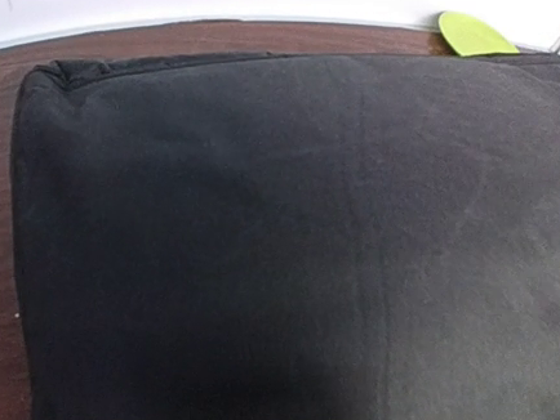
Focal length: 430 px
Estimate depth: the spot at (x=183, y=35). 42.6 centimetres
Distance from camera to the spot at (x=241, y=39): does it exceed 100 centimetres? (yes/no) no
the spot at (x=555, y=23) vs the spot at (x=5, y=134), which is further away the spot at (x=555, y=23)
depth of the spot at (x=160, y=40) 41.5 centimetres
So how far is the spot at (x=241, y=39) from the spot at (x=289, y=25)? 7.0 centimetres
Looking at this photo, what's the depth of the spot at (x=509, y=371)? 14.7 centimetres
